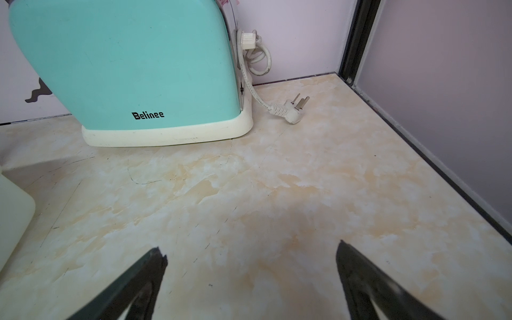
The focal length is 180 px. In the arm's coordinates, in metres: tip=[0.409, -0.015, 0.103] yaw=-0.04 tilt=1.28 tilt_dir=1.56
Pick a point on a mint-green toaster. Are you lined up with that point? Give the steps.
Mint-green toaster: pixel (136, 63)
Going straight down, the gripper lands at: (260, 297)
Offset right in the image ≈ -0.136 m
Offset up in the image ≈ 0.188 m
Image right, in the arm's axes = (cos(yaw), sin(yaw)) = (cos(-0.04), sin(-0.04)) = (0.999, -0.040)
Image up, in the arm's axes = (-sin(yaw), cos(yaw)) = (0.040, 0.999)
Move = offset right · image right + offset up · image up = -0.136 · (0.999, -0.040) + 0.188 · (0.040, 0.999) = (-0.128, 0.193) m
Target = tip + move = (0.409, -0.015) + (-0.128, 0.193) = (0.281, 0.178) m
Distance to move = √((-0.128)² + 0.193²) = 0.232 m
Lined up (within 0.02 m)? 0.232 ≥ 0.02, so no
